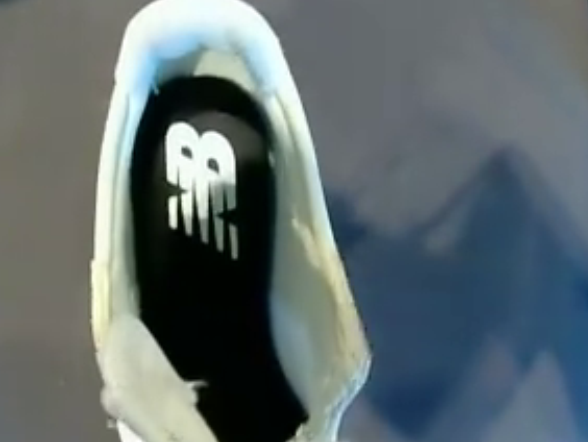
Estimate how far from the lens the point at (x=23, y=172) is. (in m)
about 0.208 m

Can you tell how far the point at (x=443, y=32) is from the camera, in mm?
about 254 mm

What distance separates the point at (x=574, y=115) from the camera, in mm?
about 270 mm

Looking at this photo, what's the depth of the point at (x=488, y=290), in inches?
about 9.8 in

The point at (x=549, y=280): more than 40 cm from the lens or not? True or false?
false

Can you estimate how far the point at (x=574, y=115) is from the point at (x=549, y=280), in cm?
about 12.4 cm

